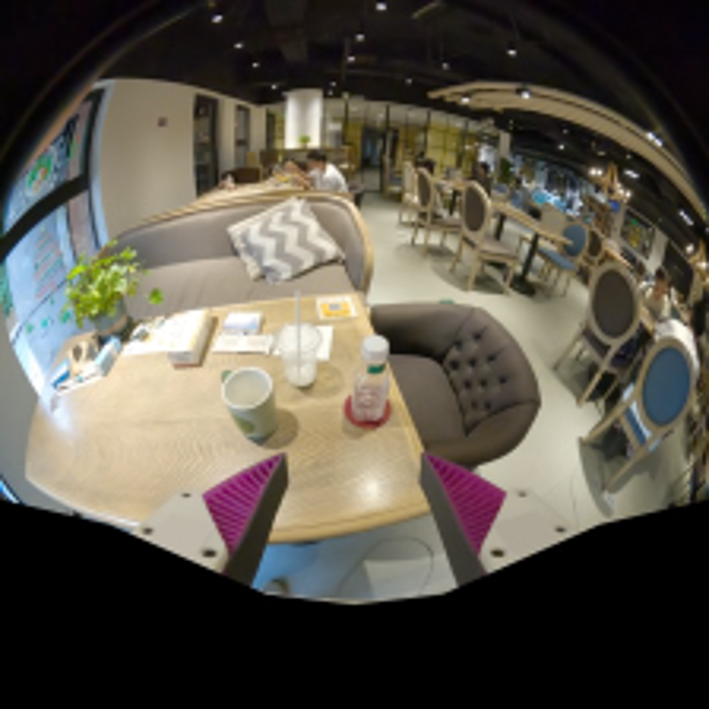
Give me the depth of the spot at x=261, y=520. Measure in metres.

0.097 m

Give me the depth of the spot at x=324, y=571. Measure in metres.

0.810 m

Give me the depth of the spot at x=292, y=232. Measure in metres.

1.256 m

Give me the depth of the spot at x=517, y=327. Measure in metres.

2.034 m

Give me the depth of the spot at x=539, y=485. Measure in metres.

1.049 m

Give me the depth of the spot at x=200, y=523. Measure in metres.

0.074 m

